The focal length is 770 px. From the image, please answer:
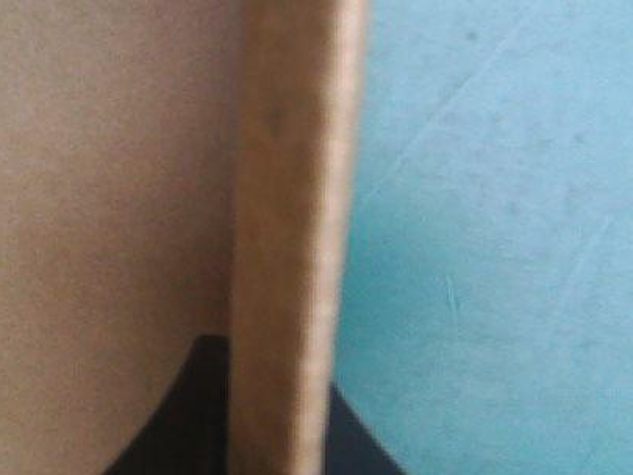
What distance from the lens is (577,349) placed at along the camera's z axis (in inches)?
7.12

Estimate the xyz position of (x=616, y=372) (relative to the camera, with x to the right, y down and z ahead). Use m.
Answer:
(0.066, 0.030, 0.182)

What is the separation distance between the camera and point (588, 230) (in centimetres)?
17.6

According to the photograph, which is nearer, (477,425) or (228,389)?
(228,389)

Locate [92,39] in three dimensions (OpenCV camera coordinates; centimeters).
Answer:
(-4.5, -4.0, 15.0)

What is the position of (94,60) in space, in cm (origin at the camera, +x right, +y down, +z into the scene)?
(-4.4, -3.6, 15.0)

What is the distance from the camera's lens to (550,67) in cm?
17.0

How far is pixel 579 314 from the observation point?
0.179 m

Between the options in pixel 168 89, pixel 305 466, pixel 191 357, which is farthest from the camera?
pixel 168 89

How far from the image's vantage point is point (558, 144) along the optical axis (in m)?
0.173

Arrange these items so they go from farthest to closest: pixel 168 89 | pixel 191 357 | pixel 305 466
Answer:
pixel 168 89 → pixel 191 357 → pixel 305 466

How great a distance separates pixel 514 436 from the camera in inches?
7.23

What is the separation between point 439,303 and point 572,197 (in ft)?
0.121

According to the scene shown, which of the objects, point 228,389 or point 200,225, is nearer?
point 228,389

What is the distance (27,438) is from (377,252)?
0.283ft

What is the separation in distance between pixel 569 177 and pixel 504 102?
0.022m

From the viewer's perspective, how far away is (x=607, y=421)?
0.184m

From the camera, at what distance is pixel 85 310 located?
0.528 feet

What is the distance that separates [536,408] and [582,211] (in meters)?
0.045

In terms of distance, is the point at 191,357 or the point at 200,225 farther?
the point at 200,225

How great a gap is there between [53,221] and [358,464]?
0.097m

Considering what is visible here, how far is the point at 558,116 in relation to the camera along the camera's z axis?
0.172 m

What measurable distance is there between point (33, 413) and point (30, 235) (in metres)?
0.039
